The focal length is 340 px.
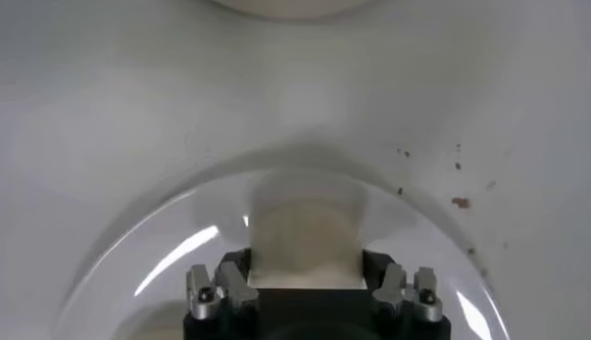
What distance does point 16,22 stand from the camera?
0.27 m

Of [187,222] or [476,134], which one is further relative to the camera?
[476,134]

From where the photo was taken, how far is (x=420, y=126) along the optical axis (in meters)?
0.28

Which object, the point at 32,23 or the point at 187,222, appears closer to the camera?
the point at 187,222

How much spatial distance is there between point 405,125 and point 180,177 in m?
0.19

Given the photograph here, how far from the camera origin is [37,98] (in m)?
0.26

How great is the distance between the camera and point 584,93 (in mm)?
305

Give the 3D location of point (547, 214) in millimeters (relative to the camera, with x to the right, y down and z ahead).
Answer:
(208, 37, 279)

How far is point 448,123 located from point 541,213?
0.11 m

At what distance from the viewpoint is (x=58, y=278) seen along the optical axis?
232 mm

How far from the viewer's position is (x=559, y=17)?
12.54 inches

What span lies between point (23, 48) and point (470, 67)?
14.50 inches

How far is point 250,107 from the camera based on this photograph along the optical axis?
27.3 centimetres

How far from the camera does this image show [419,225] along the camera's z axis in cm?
24.3

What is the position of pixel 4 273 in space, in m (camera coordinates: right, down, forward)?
(-0.204, 0.072, 0.229)

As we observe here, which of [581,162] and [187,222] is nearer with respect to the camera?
[187,222]

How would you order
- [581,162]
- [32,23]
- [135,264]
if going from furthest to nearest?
[581,162], [32,23], [135,264]

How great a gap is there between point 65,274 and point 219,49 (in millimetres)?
205

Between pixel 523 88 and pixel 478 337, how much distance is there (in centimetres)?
21.3

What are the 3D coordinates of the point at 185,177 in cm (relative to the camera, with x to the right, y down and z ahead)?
(-8.4, 0.5, 25.6)

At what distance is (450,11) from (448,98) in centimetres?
8.3

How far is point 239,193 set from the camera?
237 millimetres

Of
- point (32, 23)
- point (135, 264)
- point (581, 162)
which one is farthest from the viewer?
point (581, 162)
